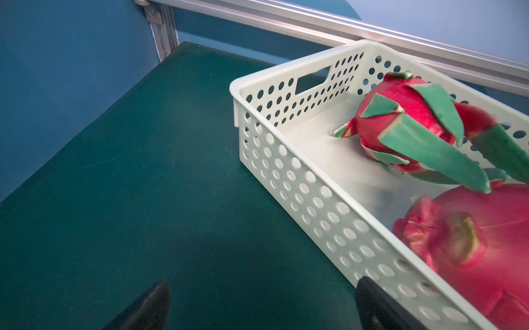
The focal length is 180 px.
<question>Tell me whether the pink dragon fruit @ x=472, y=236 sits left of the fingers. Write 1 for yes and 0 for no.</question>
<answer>0</answer>
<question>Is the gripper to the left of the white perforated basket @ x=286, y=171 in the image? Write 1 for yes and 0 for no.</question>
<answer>1</answer>
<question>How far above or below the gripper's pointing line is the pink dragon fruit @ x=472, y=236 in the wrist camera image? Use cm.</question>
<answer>Up by 0.2 cm.</answer>
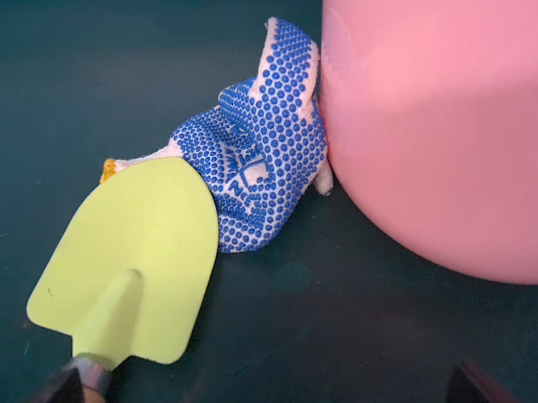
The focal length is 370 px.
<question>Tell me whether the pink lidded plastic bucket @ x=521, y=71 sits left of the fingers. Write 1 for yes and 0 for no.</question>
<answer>0</answer>
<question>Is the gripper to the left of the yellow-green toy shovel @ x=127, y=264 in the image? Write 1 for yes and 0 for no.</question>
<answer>0</answer>
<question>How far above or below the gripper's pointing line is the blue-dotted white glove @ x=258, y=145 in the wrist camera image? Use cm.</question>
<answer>Up by 2.2 cm.</answer>
